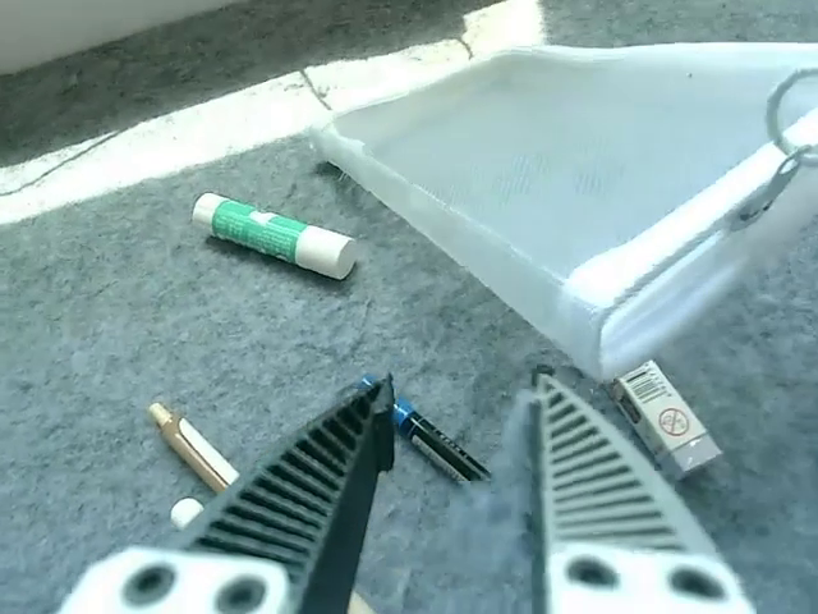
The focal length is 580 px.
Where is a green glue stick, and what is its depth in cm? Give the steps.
Position in the image: (320, 250)
Edges: (195, 208), (355, 262)
Size in the image = sqrt((355 - 195)^2 + (262 - 208)^2) = 169 px
True size ≈ 8.3 cm
Distance = focal length * true size / size in the image = 580 * 8.3 / 169 = 28.5 cm
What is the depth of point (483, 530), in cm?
20.7
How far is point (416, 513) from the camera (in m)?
0.212
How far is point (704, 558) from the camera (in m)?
0.073
